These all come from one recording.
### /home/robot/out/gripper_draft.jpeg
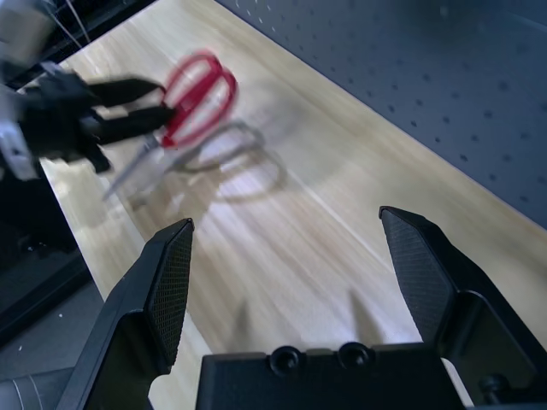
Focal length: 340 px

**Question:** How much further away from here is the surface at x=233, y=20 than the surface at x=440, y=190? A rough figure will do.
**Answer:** 131 millimetres.

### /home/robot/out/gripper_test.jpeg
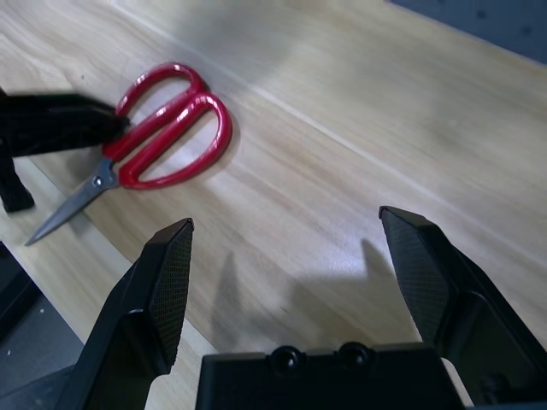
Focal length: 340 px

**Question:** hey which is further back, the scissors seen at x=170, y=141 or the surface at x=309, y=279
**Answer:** The scissors seen at x=170, y=141.

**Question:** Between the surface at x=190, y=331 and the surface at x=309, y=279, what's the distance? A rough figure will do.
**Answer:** 69 millimetres.

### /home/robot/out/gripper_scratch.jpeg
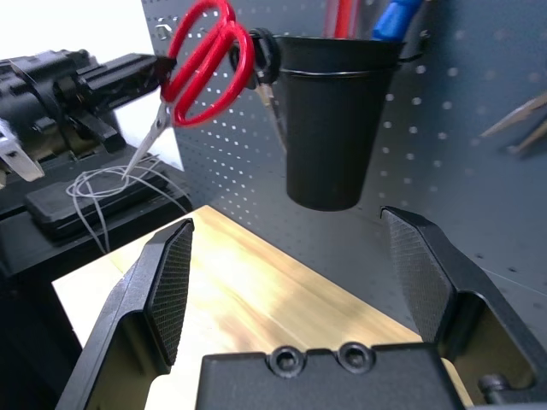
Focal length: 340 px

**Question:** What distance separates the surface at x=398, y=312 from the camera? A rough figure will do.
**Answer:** 364 millimetres.

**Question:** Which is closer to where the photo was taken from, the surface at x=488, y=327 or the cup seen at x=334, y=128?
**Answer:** The surface at x=488, y=327.

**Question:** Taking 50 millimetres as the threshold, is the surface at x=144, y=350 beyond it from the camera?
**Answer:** Yes.

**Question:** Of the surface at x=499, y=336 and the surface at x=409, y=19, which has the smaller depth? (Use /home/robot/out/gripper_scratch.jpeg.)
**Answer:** The surface at x=499, y=336.

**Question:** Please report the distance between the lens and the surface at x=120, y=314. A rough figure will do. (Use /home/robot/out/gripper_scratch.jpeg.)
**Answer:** 78 millimetres.

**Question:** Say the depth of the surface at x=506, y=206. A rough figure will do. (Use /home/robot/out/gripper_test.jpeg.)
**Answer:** 169 millimetres.

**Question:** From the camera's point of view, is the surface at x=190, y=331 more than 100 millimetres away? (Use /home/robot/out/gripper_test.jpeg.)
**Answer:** Yes.

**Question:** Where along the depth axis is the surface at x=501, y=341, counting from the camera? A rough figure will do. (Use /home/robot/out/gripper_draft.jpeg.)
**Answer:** 70 millimetres.

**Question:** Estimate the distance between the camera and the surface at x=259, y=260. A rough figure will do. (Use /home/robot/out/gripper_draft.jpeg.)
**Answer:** 252 millimetres.

